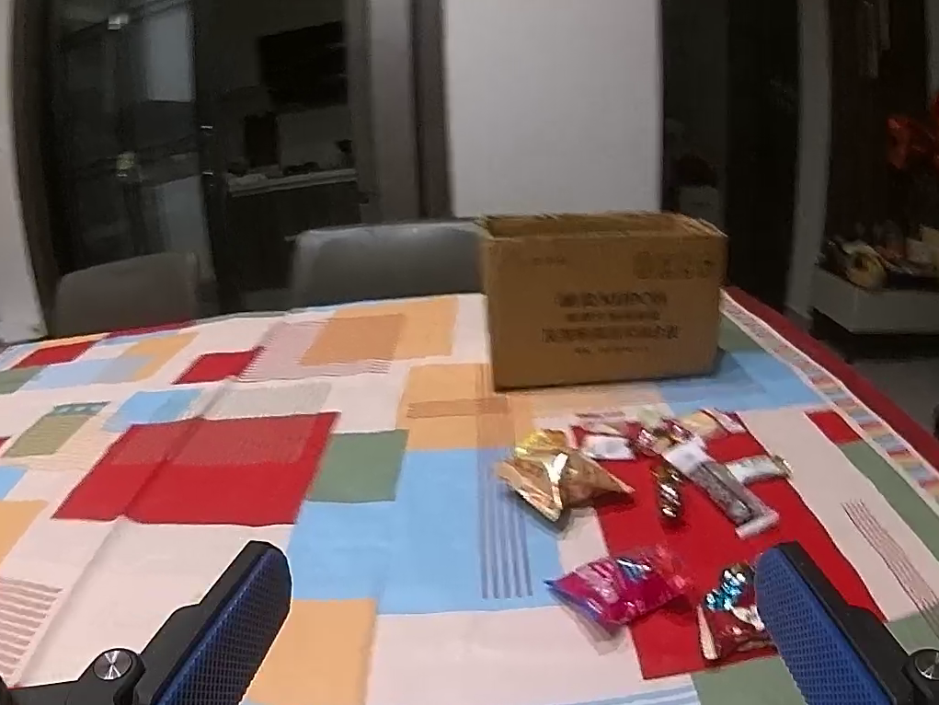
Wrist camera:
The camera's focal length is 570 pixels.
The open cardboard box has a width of 9 inches.
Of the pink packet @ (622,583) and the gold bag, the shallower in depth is the pink packet.
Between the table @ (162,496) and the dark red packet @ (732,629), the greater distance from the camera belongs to the table.
